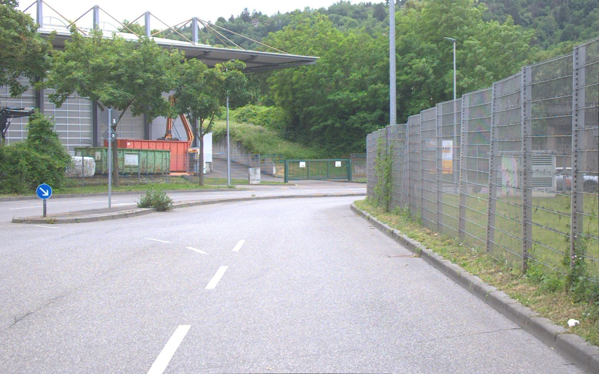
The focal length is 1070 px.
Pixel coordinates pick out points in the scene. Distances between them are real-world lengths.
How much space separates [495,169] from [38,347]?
28.5ft

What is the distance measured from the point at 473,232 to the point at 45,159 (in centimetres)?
3944

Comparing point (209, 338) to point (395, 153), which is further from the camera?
point (395, 153)

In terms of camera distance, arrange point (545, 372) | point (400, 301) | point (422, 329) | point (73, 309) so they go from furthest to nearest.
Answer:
point (400, 301) → point (73, 309) → point (422, 329) → point (545, 372)

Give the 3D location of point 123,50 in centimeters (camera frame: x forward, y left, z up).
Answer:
(6007, 978, 739)

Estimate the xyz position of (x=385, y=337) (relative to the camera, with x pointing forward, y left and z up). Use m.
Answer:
(9.53, -0.79, -1.36)

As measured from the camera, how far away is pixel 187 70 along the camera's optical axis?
66392 mm

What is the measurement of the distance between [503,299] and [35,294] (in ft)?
17.3

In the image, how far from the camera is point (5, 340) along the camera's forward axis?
30.0 feet

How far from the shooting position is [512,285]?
12284 mm

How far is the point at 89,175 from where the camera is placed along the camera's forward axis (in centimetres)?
6532

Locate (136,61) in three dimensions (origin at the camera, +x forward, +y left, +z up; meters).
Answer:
(56.94, 8.56, 6.46)

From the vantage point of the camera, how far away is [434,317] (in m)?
10.7

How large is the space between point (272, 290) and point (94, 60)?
162 feet

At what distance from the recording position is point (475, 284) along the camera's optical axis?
13.1 metres

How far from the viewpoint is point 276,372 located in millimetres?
7930

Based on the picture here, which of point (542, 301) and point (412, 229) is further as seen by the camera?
point (412, 229)

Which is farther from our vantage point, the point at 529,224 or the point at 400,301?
the point at 529,224

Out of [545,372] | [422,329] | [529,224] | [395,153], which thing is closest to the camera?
[545,372]

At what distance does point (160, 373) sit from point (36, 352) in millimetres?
1292

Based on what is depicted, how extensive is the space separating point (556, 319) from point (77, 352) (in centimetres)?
423

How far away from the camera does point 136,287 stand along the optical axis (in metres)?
12.9

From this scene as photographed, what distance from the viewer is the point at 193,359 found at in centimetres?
839
